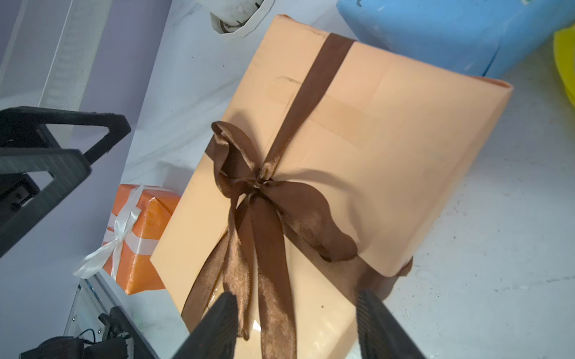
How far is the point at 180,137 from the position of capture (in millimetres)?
492

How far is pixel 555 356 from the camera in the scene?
0.170m

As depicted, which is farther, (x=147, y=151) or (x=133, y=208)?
(x=147, y=151)

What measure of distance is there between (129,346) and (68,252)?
32.0cm

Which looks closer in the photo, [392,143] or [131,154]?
[392,143]

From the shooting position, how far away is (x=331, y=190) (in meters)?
0.141

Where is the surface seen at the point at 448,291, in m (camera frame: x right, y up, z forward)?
(0.141, -0.091, 0.209)

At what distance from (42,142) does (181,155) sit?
0.938 ft

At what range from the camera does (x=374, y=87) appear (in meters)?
0.136

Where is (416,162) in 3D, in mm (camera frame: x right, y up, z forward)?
(66, 8, 120)

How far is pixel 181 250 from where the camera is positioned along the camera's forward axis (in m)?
0.209

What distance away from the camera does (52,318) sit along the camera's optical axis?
24.68 inches

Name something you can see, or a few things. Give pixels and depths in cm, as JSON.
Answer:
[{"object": "tied dark brown bow", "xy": [263, 184], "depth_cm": 15.9}]

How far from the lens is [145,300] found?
46.9cm

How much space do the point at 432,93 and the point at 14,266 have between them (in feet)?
2.697

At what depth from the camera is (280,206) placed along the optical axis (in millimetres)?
148

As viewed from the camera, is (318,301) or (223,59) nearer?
(318,301)

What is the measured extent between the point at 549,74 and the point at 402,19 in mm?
131
